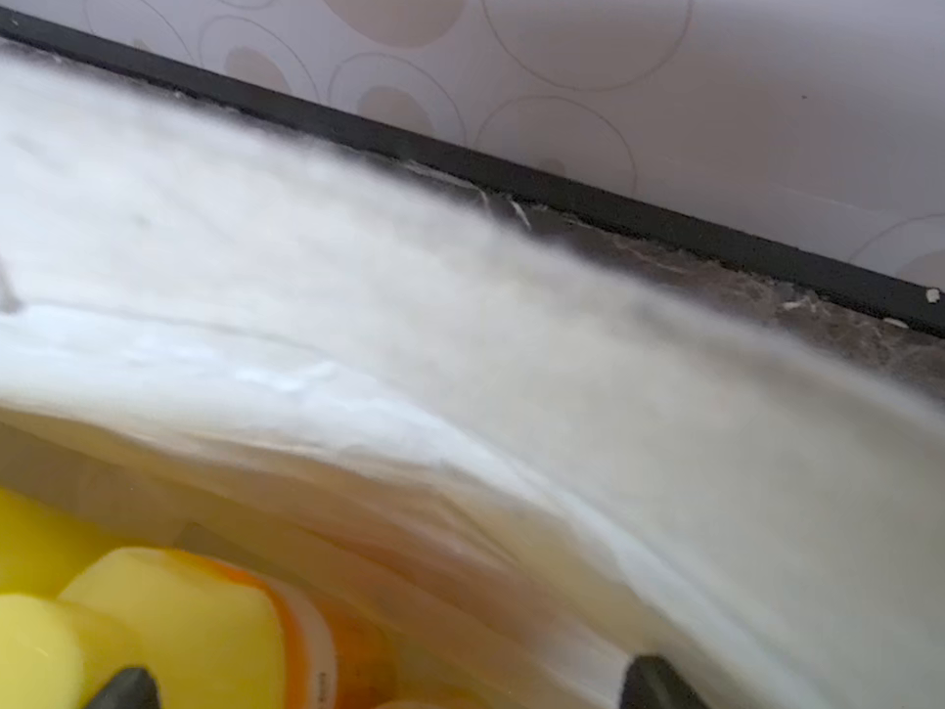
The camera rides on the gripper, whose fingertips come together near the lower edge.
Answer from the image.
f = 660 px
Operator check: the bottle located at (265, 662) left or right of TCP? Left.
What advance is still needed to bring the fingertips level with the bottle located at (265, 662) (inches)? 0.9in.
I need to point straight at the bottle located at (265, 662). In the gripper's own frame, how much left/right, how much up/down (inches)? Left: 0.9in and down: 0.8in.
